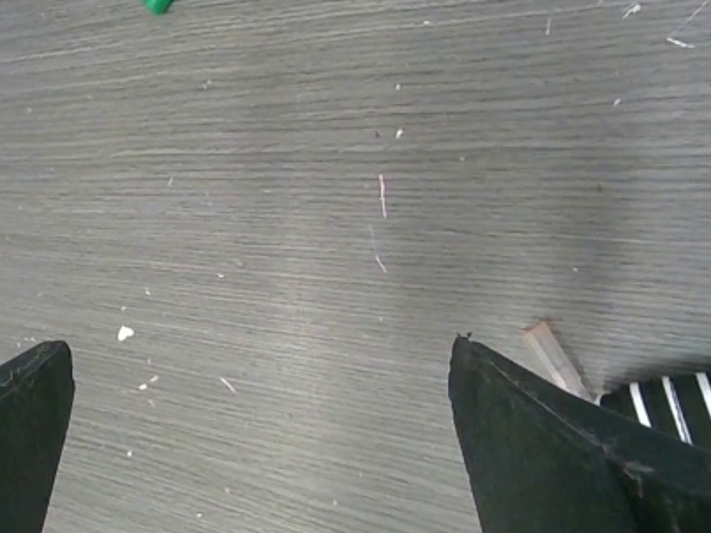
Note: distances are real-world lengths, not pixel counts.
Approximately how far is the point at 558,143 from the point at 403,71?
6.3cm

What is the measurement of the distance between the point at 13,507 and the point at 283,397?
0.648 feet

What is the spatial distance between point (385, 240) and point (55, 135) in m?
0.190

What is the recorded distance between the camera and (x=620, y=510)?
8.1 centimetres

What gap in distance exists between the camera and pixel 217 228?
0.310 m

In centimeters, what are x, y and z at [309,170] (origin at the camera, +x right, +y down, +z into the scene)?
(-2.0, -4.0, 28.8)

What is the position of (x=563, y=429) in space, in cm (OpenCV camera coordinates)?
(2.7, 2.2, 9.6)

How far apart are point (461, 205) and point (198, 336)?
137mm

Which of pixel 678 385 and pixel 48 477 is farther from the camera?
pixel 678 385

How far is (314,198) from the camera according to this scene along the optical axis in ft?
0.946

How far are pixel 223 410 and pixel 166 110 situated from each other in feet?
0.467

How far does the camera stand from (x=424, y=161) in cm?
26.8

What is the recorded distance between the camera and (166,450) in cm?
33.5

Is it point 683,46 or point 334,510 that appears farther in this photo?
point 334,510

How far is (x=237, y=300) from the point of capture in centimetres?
30.9

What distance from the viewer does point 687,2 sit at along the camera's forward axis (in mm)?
230

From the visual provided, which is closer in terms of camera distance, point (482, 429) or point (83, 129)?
point (482, 429)

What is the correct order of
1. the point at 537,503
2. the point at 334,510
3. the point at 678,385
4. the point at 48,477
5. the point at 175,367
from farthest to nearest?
the point at 175,367 > the point at 334,510 > the point at 678,385 > the point at 48,477 > the point at 537,503

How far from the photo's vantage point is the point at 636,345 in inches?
9.68

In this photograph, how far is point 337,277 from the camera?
0.288 m

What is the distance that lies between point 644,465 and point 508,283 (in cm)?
18.0

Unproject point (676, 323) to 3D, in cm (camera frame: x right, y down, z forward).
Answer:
(10.4, 1.9, 24.0)

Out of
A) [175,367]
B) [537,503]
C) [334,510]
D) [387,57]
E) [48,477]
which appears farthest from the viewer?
[175,367]
